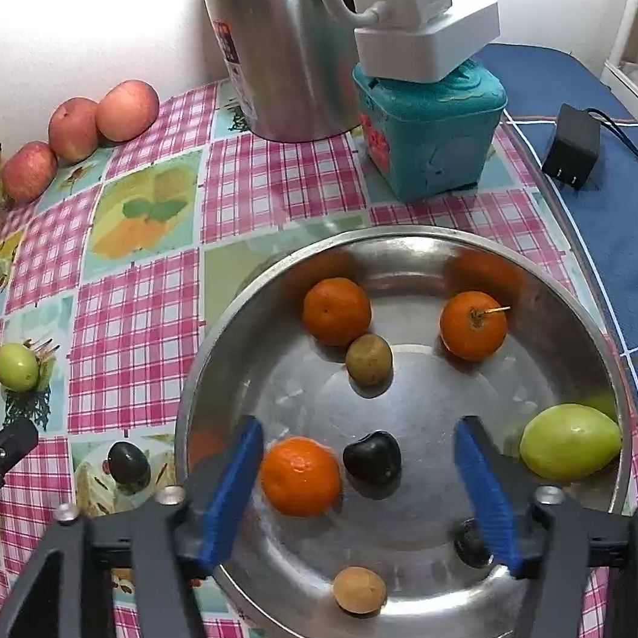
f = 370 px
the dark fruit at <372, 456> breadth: 1.1 inches
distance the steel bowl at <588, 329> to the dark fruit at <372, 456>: 5.2 inches
